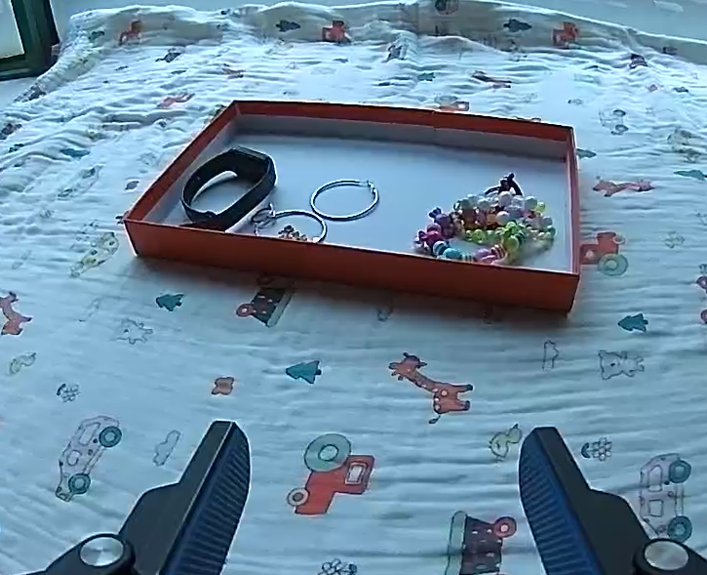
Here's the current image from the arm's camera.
distance from camera to the orange tray @ x=337, y=268? A rough figure will do.
363 mm

What distance separates the point at x=4, y=288 from the camera? A rough figure will do.
392 mm

Depth-wise, which is further back, the point at x=268, y=36 or the point at x=204, y=326?
the point at x=268, y=36

Work out whether the point at x=537, y=351 or the point at x=461, y=178 is the more distant one.
the point at x=461, y=178

Camera-to-point at x=262, y=283 range? A rough figure will do.
378 mm

Tell me the distance from the viewpoint to the point at x=559, y=510. A rough figure will do.
90 mm

Work out how far the point at x=262, y=283 is from the orange tray @ x=337, y=268. A rough figure will do.
51 mm

